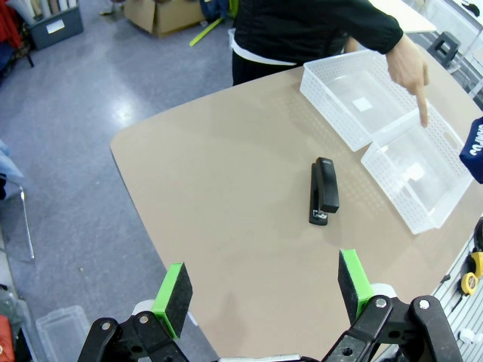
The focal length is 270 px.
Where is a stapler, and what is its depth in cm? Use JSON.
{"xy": [324, 191], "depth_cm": 42.6}
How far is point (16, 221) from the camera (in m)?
1.176
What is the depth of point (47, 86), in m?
1.644
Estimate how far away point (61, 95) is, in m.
1.620
